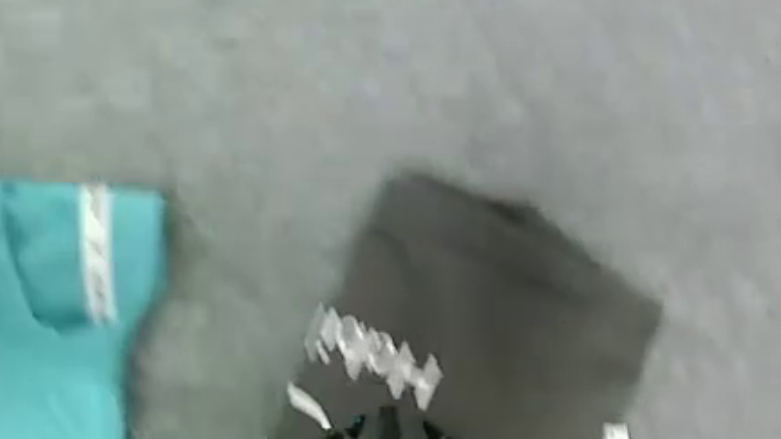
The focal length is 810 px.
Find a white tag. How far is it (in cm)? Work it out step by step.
Pixel: (94, 194)
Endpoints: (92, 184), (101, 321)
Apparent size = sqrt((101 - 92)^2 + (321 - 184)^2) = 137 px
Real size ≈ 5.5 cm
Distance = focal length * real size / apparent size = 810 * 5.5 / 137 = 32.5 cm
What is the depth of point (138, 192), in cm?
33.9
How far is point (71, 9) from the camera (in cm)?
34.7
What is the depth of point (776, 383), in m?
0.426
